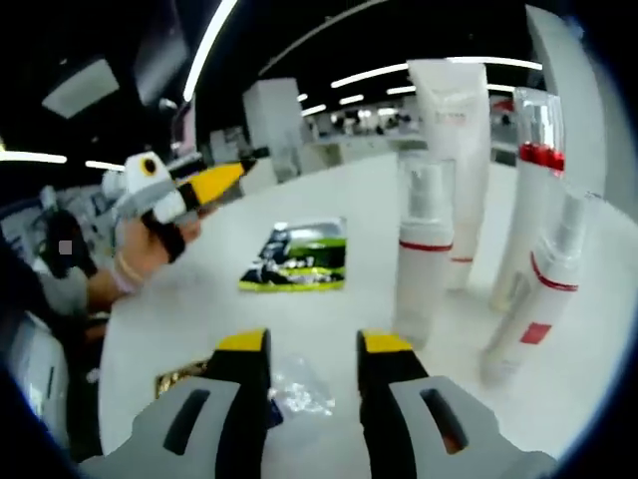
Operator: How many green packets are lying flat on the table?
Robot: One
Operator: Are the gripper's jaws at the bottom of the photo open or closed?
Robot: Open
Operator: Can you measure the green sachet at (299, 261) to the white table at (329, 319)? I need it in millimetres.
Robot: About 96 mm
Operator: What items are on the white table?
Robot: White bottles, a white tube, a green packet, a clear plastic packet and a gold packet
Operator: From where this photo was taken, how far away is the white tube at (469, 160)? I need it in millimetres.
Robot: About 111 mm
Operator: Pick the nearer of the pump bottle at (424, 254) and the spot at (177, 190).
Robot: The pump bottle at (424, 254)
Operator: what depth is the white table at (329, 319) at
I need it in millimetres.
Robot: About 169 mm
